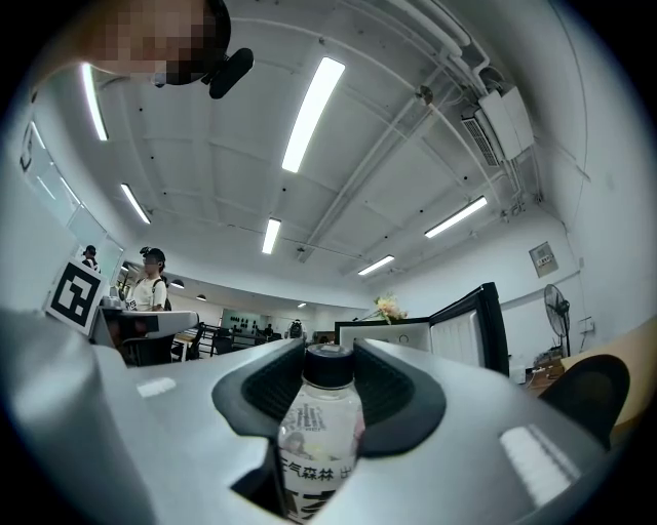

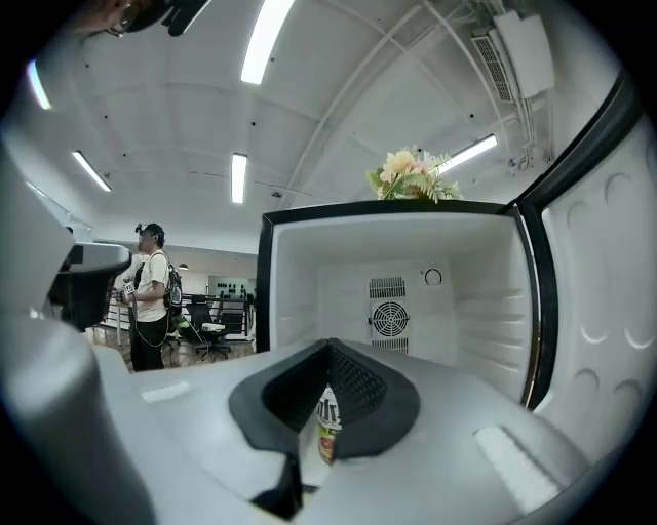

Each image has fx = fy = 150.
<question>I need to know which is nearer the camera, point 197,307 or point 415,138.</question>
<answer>Point 415,138</answer>
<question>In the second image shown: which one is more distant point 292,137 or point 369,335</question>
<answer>Point 292,137</answer>
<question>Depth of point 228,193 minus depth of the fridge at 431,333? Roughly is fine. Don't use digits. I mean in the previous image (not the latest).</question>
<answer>Two hundred thirty-five centimetres</answer>
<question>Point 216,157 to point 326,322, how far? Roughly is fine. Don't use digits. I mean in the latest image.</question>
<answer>Three hundred sixty-five centimetres</answer>
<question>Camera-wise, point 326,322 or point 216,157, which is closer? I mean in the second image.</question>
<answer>Point 326,322</answer>
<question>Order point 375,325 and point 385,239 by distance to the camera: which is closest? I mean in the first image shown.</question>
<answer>Point 375,325</answer>
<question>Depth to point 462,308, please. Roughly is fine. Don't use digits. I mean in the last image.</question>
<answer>Twenty-nine centimetres</answer>
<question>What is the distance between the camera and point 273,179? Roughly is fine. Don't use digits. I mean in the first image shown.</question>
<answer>Two hundred sixty centimetres</answer>
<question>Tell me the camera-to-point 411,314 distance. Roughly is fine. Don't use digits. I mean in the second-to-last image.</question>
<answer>Three hundred eighty-nine centimetres</answer>
